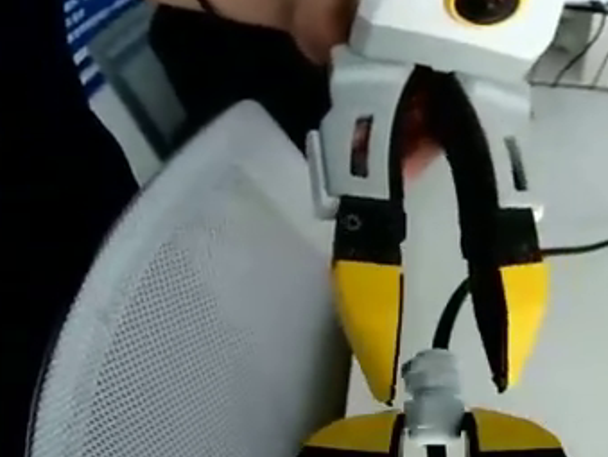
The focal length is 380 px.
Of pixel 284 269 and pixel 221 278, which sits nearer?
pixel 221 278

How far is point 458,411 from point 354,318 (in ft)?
0.148

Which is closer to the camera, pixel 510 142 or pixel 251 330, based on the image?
pixel 510 142

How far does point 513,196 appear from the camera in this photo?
0.401 ft

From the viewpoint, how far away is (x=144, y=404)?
21.0cm

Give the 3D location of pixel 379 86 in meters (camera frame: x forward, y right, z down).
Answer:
(0.135, 0.026, -0.054)

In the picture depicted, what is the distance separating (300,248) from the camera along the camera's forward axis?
0.313m

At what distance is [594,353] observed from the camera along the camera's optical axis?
8.32 inches

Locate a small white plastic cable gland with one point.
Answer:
(433,393)

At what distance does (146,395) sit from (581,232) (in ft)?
1.238

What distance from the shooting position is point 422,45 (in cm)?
12.1

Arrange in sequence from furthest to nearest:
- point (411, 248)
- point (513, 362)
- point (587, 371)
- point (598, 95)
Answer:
point (598, 95) → point (411, 248) → point (587, 371) → point (513, 362)

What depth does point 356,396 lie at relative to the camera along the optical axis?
0.849 feet

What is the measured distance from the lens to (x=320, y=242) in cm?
32.7

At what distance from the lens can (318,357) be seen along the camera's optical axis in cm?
29.6

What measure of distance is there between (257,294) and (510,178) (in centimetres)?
20.5

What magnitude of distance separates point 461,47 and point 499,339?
0.353 ft

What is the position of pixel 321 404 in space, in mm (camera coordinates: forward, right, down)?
(277, 7, 137)
